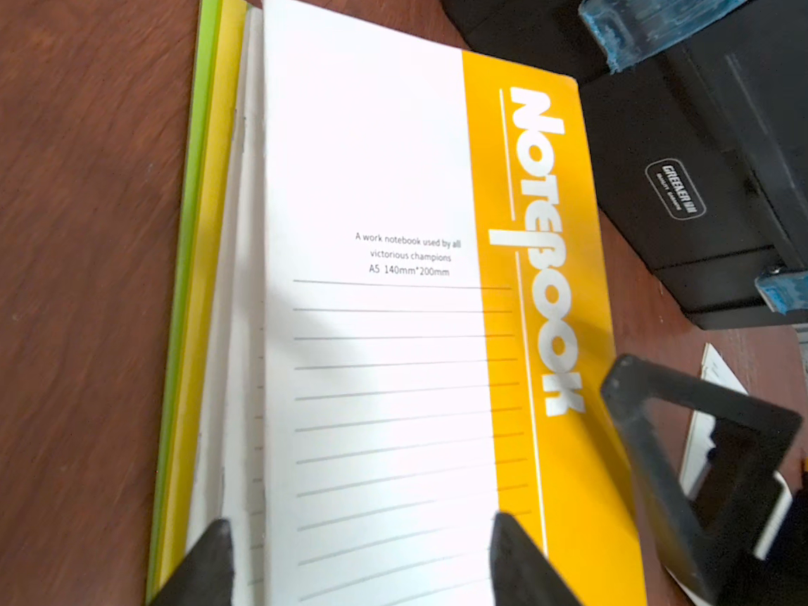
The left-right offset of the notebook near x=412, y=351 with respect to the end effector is 1.6 centimetres to the right.
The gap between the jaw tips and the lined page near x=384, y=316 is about 8.3 centimetres.
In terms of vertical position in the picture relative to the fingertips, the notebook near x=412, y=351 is further up.
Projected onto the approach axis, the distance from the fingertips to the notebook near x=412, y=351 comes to 8.0 centimetres.
